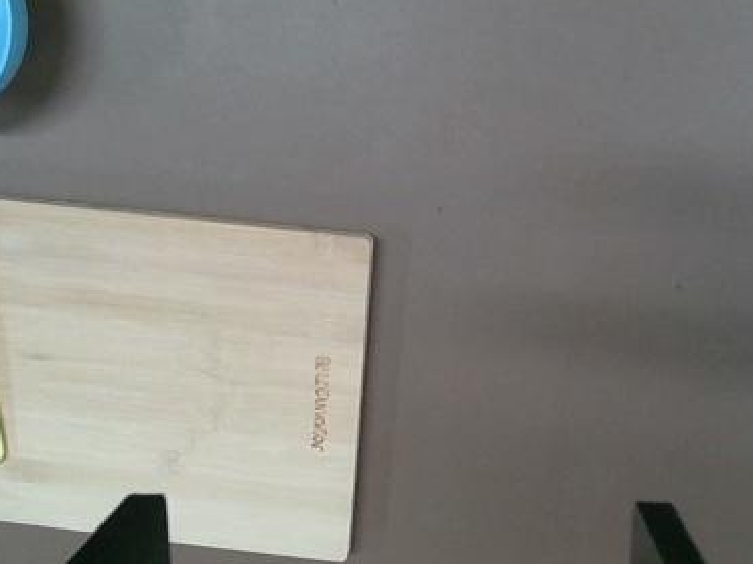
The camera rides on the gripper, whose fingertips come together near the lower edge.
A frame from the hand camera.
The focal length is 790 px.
forward distance from the gripper tips along the tool axis to the wooden board @ (175, 356) (mm) = 366
the wooden board @ (175, 356) side relative to gripper (left/right) = left
